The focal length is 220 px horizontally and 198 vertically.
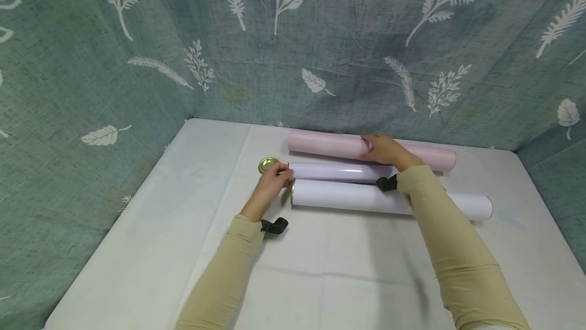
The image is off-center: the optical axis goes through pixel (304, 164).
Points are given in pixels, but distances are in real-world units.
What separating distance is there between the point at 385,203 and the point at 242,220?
300 millimetres

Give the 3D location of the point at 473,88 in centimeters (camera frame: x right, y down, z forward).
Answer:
(40.6, -20.2, 53.0)

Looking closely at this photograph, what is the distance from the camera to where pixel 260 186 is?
1.518 feet

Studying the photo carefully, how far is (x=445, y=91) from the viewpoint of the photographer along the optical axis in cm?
55.0

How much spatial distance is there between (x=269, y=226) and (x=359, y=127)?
1.330 ft

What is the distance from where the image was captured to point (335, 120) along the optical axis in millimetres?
650

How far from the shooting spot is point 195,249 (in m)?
0.465

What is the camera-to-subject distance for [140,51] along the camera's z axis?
485 mm

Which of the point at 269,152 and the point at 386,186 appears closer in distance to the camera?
the point at 386,186

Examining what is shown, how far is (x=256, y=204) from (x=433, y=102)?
52.6 cm

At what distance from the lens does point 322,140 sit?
1.930ft

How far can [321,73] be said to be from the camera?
1.789 feet

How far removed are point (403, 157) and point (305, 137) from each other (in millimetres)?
257

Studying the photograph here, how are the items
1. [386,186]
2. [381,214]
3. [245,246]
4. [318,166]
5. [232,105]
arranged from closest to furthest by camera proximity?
[245,246] → [386,186] → [381,214] → [318,166] → [232,105]

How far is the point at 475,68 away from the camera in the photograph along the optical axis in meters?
0.496

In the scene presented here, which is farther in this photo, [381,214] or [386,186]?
[381,214]

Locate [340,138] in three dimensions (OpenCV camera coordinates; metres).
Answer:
(0.098, -0.076, 0.586)

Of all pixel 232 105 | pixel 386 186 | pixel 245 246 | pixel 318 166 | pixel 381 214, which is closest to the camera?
pixel 245 246

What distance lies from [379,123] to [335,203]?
30.7 cm

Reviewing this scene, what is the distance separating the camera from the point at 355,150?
56.6 centimetres

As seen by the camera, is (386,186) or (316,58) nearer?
(386,186)

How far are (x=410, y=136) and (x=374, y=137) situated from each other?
7.48 inches

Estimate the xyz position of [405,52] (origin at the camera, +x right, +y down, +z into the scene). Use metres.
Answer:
(0.228, -0.278, 0.495)
